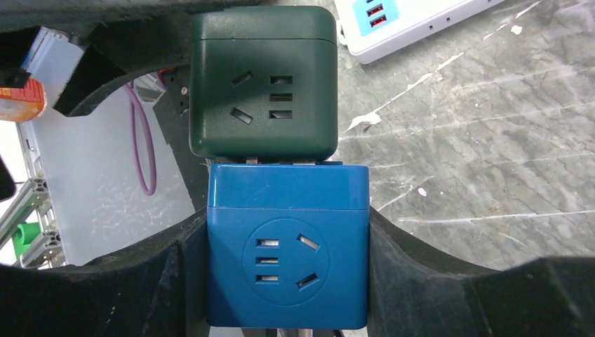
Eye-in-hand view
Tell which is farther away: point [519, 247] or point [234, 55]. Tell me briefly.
Point [519, 247] is deeper.
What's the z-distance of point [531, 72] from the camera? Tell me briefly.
About 8.8 inches from the camera.
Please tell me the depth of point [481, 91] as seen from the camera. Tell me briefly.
It's roughly 9.5 inches from the lens.
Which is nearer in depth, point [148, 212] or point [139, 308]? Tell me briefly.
Point [139, 308] sits closer.
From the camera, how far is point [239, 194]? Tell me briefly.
Looks like 4.2 inches.
